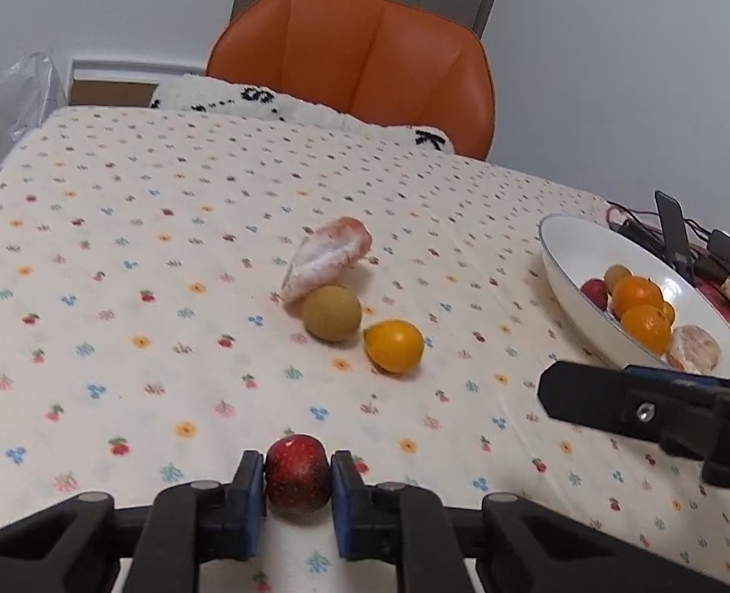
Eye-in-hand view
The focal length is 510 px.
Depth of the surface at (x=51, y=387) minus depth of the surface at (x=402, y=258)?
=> About -6.7 inches.
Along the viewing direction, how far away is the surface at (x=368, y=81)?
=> About 33.3 inches.
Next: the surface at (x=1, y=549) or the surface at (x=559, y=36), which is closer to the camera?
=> The surface at (x=1, y=549).
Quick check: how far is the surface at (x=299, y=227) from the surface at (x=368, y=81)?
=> About 24.3 inches.
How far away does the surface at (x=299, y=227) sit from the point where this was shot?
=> About 13.0 inches.
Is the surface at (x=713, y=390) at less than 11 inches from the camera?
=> Yes.
